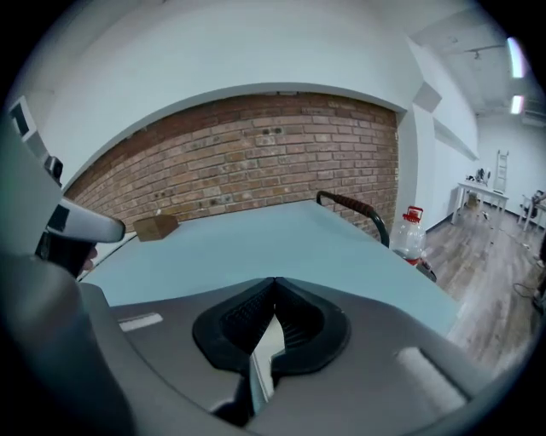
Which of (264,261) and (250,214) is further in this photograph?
(250,214)

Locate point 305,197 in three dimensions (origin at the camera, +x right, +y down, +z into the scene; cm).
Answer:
(20.8, -10.7, 80.2)

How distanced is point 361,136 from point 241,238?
99.9 cm

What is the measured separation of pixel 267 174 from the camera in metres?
0.730

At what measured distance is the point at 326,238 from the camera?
373mm

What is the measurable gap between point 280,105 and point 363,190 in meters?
0.809

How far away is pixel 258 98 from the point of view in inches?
22.81

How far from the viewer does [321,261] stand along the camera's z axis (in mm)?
290

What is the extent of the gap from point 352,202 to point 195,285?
0.534 m

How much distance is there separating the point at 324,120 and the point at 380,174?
61.5 cm

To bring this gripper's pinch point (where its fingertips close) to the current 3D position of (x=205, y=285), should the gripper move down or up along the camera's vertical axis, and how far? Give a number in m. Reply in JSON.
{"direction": "down", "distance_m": 0.114}

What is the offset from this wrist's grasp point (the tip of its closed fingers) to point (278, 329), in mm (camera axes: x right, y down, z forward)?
(15, 125, 51)

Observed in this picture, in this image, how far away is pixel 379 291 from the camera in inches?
6.91

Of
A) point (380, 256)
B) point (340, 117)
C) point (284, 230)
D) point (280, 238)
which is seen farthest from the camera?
point (340, 117)

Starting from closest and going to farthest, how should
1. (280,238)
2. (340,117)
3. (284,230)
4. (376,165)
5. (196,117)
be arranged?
(280,238)
(284,230)
(196,117)
(340,117)
(376,165)

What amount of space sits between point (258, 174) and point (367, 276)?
26.98 inches

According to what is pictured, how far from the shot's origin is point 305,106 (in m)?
0.620

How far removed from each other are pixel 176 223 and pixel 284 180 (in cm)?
69.0

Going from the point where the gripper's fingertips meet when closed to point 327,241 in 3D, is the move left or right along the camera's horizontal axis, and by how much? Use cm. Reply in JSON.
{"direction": "right", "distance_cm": 16.7}

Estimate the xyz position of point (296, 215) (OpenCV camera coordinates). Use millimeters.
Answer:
(106, 6, 584)

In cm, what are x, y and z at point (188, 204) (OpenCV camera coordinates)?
(-53.9, -6.2, 72.1)

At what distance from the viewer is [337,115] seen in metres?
0.652

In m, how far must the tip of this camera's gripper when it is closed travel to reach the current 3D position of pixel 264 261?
0.225

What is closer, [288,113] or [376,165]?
[288,113]

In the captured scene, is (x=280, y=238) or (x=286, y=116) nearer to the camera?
(x=280, y=238)

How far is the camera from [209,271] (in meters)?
0.304

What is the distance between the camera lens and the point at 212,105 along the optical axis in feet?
1.826
